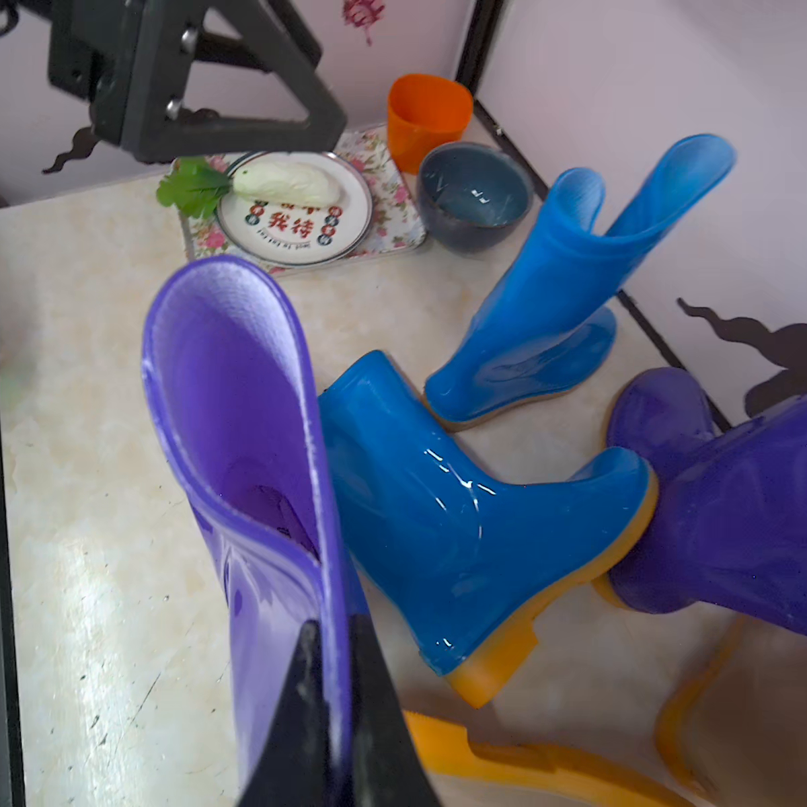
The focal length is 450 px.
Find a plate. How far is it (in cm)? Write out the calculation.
Location: (284, 233)
Endpoints: (217, 209), (372, 209)
Size in pixels = 372 - 217 = 155 px
Actual size ≈ 19.3 cm
Depth = focal length * actual size / size in pixels = 450 * 19.3 / 155 = 56.0 cm
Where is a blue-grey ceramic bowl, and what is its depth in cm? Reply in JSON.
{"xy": [473, 186], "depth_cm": 58.7}
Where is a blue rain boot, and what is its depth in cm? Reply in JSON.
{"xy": [473, 547], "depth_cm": 36.8}
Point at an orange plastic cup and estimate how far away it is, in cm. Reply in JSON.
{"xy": [428, 105], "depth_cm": 63.2}
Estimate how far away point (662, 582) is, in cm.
34.4
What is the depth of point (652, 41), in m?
0.49
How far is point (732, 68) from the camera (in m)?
0.43
